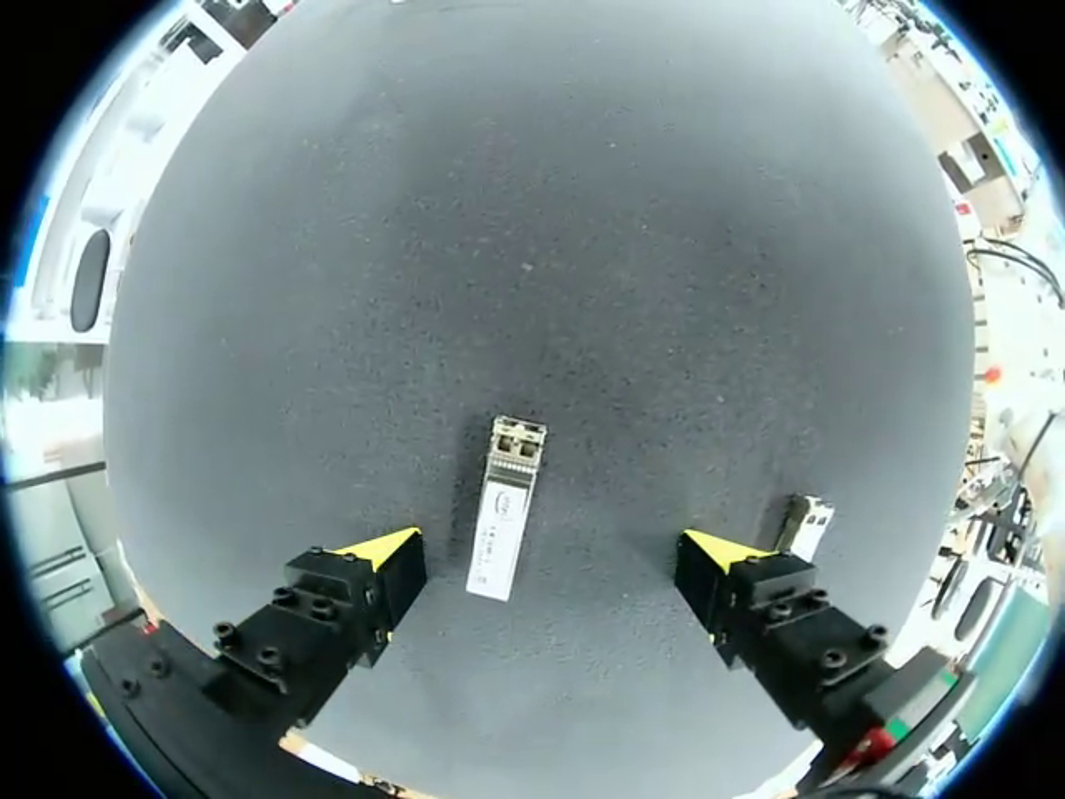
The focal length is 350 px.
Width-wise, the small silver metal optical module at <505, 530> comes in at 1.3 cm.
The distance from the black counter at <533, 252> to the small silver metal optical module at <505, 530> is 8.1 cm.
From the lens, the small silver metal optical module at <505, 530> is about 9.2 cm away.
